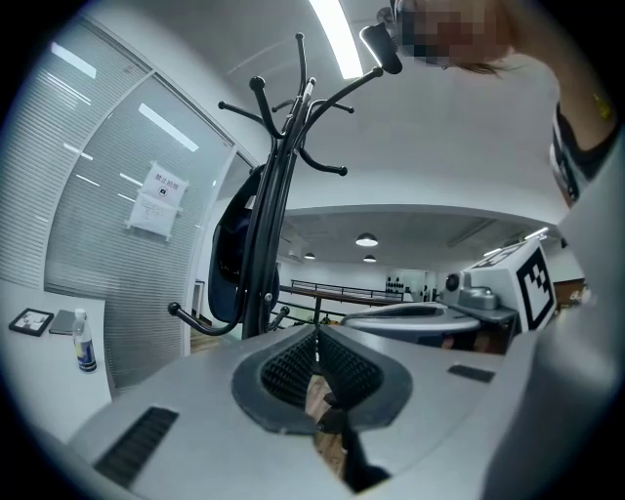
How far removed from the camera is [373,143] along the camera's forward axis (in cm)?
188.4

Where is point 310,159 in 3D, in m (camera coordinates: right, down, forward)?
(-0.005, -0.183, 0.268)

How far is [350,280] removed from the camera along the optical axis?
17.157 feet

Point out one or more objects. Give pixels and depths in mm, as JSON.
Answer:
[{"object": "rack", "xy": [269, 216], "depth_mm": 216}]

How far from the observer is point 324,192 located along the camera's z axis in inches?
80.82

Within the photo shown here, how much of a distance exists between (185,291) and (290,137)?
54.36 inches

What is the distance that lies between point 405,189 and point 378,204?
413 millimetres

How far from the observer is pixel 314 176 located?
7.164 feet

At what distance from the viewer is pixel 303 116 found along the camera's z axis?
0.25 meters

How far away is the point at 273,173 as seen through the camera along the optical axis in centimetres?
23.2

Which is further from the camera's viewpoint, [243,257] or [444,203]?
[444,203]

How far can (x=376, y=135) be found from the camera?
6.177 feet

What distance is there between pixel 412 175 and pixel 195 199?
2456 mm

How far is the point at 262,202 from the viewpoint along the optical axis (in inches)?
8.85

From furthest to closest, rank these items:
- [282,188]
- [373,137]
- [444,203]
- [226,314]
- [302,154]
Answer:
[373,137], [444,203], [302,154], [282,188], [226,314]

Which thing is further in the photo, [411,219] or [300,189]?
[411,219]

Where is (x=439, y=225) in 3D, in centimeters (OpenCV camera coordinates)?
(287.1, -57.2, 268.2)

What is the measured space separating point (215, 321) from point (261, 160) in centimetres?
263.5
